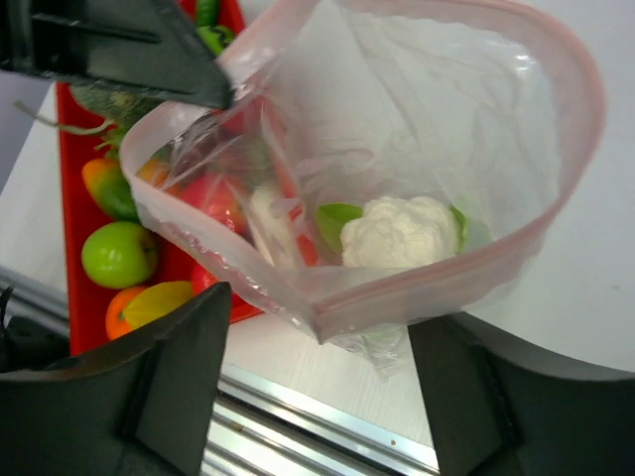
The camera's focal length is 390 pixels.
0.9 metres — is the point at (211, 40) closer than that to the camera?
Yep.
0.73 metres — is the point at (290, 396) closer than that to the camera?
Yep.
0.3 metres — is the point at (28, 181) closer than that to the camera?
Nope.
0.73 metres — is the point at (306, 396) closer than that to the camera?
Yep.
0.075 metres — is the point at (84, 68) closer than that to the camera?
Nope.
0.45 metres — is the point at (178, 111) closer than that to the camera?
Yep.
